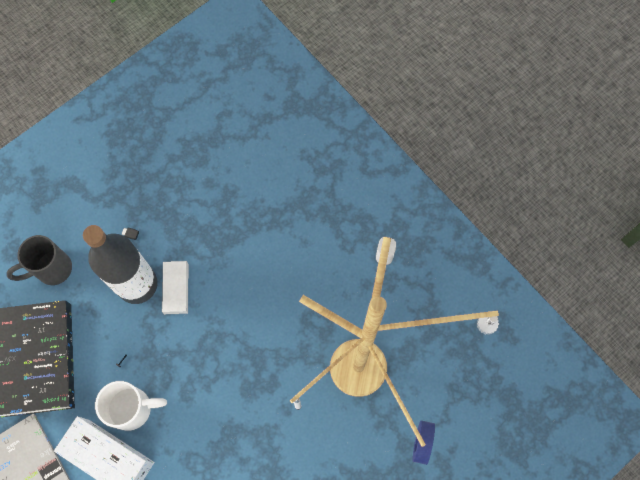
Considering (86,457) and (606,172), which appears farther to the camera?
(606,172)

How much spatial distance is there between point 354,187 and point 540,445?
570mm

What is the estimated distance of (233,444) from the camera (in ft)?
4.612

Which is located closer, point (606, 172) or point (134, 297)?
point (134, 297)

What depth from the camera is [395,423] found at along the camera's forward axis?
1416 millimetres

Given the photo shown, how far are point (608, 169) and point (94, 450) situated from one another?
1702 millimetres

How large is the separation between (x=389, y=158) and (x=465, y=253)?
233mm

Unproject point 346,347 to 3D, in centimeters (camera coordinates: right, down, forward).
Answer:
(4.7, 19.0, 144.1)

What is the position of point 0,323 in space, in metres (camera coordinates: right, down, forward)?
(-0.563, 0.147, 1.433)

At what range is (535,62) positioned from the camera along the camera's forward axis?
8.170 ft

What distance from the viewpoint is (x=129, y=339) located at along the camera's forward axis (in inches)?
57.46

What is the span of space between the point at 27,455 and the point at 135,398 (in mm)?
201

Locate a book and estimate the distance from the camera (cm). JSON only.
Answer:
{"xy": [36, 358], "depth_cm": 141.5}

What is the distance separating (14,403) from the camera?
54.83 inches

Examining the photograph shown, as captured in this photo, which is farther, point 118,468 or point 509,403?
point 509,403

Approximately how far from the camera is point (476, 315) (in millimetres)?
1088

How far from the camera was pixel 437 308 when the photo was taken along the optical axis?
147.6 centimetres

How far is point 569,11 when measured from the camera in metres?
2.543
